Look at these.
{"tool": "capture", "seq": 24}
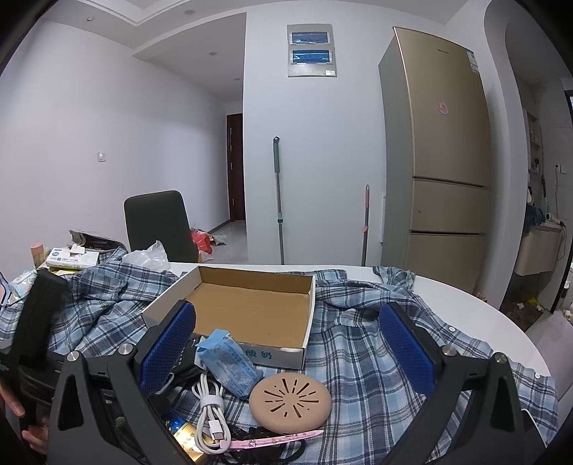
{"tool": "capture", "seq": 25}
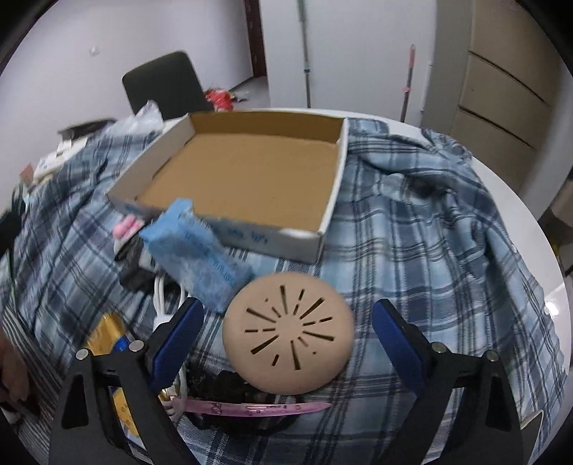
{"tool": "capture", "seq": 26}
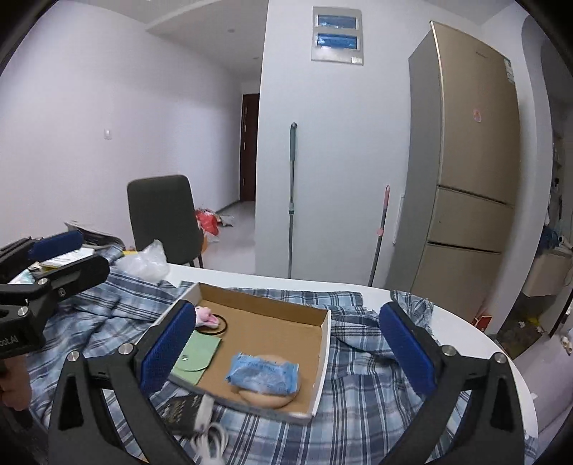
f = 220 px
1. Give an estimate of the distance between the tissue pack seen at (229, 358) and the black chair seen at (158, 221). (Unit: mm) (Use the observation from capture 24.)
They're about 1054 millimeters apart.
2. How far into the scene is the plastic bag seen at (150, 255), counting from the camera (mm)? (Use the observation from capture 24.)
About 486 millimeters.
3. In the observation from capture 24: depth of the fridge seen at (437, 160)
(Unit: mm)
I'd say 781 millimeters.
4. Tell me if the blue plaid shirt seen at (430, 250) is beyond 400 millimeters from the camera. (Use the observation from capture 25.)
no
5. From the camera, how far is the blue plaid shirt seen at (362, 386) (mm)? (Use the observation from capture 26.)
Its depth is about 235 millimeters.
